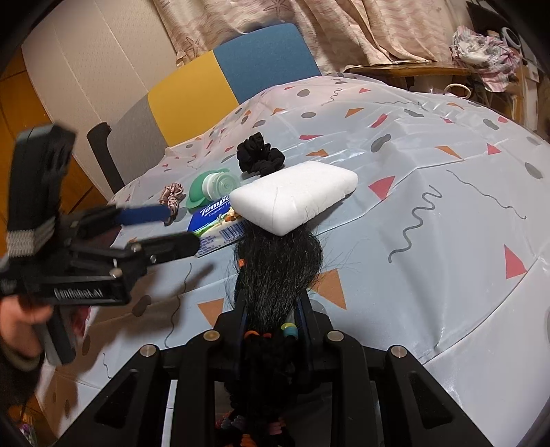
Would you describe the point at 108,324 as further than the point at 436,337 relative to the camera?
Yes

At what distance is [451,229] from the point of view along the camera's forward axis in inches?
4.11

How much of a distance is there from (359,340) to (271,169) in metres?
0.213

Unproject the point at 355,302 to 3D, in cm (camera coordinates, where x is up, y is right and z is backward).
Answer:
(-3.6, 4.7, -11.1)

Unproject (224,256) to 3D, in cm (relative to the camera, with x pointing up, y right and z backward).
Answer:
(-1.5, -4.3, -18.3)

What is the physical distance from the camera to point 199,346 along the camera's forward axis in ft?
0.224

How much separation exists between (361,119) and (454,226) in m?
0.229

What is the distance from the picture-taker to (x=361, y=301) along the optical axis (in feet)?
0.358

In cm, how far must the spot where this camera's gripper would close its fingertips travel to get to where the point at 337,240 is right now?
6.0

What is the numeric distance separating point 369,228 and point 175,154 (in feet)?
2.661

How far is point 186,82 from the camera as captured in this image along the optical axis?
68.2 cm

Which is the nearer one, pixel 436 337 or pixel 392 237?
pixel 436 337

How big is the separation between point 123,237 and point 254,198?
0.337 m

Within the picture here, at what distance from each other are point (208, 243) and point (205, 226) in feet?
0.052

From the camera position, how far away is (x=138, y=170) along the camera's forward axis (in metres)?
0.897

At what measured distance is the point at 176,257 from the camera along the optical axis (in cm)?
13.5

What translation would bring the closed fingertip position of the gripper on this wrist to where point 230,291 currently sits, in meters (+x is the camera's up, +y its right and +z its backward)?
(-0.002, -0.033, -0.025)

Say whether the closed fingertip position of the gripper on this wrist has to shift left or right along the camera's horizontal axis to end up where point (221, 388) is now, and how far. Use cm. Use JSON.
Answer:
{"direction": "left", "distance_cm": 3.2}

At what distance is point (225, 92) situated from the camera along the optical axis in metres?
0.714

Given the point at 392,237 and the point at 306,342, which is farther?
the point at 392,237

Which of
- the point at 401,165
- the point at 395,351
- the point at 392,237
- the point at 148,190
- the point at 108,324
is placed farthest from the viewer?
the point at 148,190

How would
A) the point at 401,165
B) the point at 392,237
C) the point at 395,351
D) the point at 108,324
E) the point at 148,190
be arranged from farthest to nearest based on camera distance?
the point at 148,190 → the point at 108,324 → the point at 401,165 → the point at 392,237 → the point at 395,351

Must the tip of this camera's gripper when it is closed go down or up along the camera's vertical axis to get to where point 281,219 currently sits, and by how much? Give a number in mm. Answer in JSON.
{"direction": "up", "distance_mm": 49}

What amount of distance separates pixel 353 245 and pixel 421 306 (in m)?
0.063

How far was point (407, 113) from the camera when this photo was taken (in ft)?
0.703

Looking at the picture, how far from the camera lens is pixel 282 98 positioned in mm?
410

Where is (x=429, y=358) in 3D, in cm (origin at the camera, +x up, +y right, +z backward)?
(-5.8, 7.5, -6.9)
